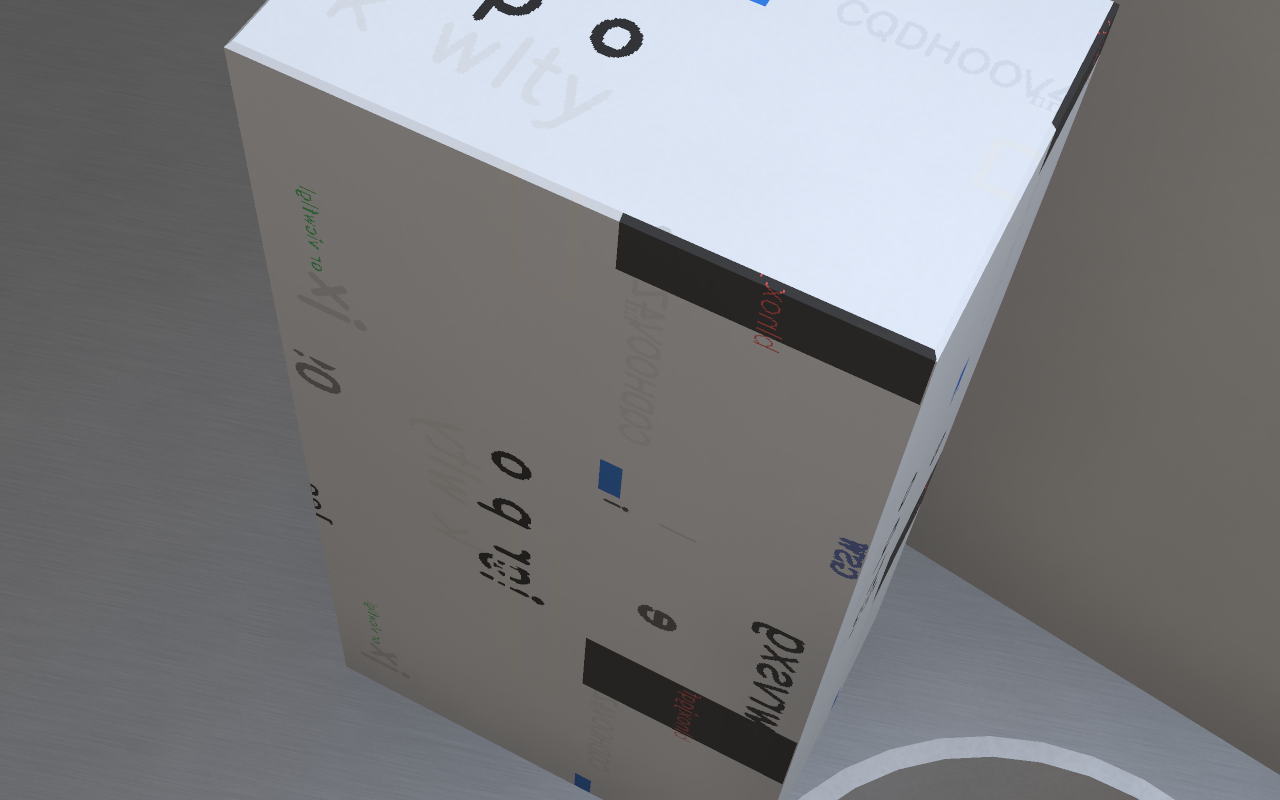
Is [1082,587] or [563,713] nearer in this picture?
[563,713]

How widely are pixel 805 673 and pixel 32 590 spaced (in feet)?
0.60

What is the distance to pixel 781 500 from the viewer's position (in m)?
0.23

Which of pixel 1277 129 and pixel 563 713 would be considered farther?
pixel 563 713

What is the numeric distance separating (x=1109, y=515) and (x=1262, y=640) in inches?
1.47

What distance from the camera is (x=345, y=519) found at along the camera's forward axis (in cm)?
29.8

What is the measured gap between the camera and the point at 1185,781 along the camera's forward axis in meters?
0.35

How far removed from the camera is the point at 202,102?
17.28 inches

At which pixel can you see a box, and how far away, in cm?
[638,340], 21.3 cm

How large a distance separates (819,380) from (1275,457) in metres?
0.13

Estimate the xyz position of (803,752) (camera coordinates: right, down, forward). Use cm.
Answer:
(3.0, 6.5, 31.7)

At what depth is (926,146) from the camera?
0.20 m

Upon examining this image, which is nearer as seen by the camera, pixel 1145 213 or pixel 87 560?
pixel 1145 213

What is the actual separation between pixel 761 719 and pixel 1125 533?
3.67 inches

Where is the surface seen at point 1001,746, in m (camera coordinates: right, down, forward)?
(0.050, 0.048, 0.237)

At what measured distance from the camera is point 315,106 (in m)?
0.21

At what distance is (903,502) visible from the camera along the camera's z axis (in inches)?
10.14

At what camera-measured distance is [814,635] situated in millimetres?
249
